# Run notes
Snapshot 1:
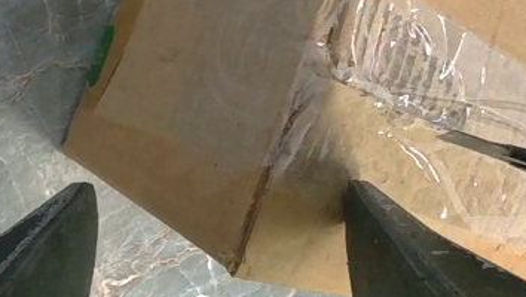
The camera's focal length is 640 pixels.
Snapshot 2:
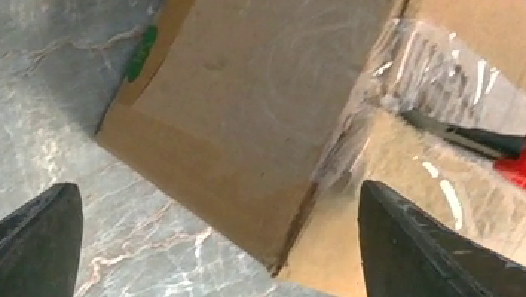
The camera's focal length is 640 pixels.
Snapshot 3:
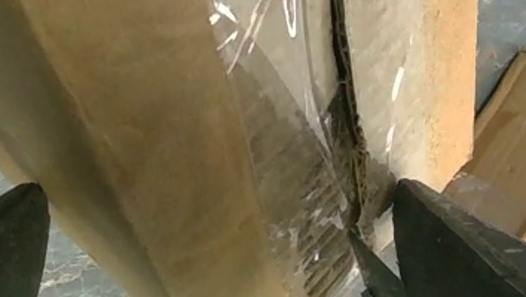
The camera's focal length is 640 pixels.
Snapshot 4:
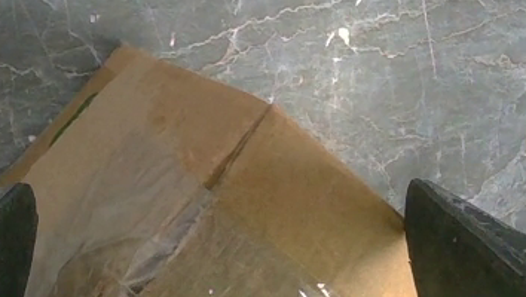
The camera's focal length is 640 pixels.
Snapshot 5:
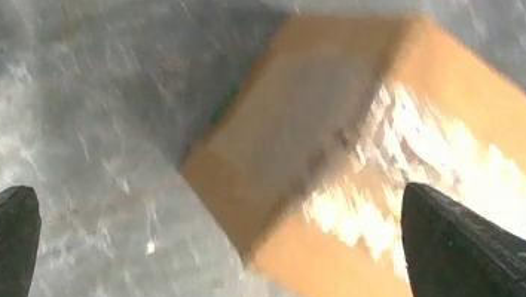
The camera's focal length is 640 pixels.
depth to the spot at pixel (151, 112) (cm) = 29.8
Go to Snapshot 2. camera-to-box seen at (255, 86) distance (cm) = 18.2
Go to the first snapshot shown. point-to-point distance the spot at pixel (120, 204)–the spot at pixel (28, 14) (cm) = 8.1
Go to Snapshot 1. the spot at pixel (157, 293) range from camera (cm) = 27.0
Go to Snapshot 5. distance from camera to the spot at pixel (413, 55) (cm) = 20.0
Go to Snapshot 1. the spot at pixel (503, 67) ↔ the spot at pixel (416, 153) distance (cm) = 3.7
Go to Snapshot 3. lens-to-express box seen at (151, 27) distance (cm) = 8.9
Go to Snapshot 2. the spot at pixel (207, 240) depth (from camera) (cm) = 29.0
